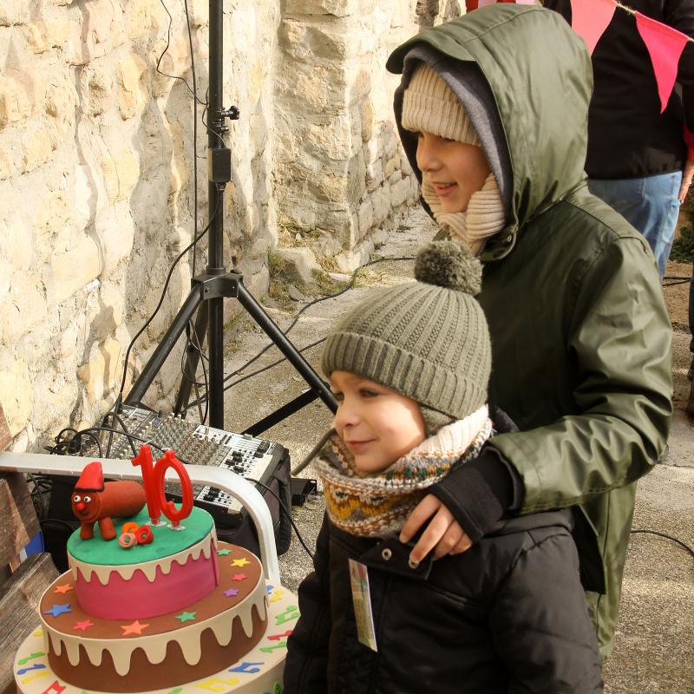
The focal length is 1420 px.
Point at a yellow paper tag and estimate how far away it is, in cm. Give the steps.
Position in the image: (362, 604)
Endpoints: (352, 559), (371, 650)
Span in the image = √((371 − 352)² + (650 − 559)²) = 93 px
Real span ≈ 12.1 cm
Distance from the camera = focal length × real span / span in the image = 1420 × 12.1 / 93 = 184.8 cm
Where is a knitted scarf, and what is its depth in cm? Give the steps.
Position in the image: (397, 480)
Endpoints: (328, 509), (491, 429)
Span in the image = √((491 − 328)² + (509 − 429)²) = 182 px
Real span ≈ 23.3 cm
Distance from the camera = focal length × real span / span in the image = 1420 × 23.3 / 182 = 181.8 cm
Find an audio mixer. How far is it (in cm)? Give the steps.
Position in the image: (193, 450)
Endpoints: (85, 438), (276, 468)
Span in the image = √((276 − 85)² + (468 − 438)²) = 193 px
Real span ≈ 39.5 cm
Distance from the camera = focal length × real span / span in the image = 1420 × 39.5 / 193 = 290.6 cm
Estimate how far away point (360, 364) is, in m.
1.809
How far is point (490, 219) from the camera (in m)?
2.012
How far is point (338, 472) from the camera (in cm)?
185.5
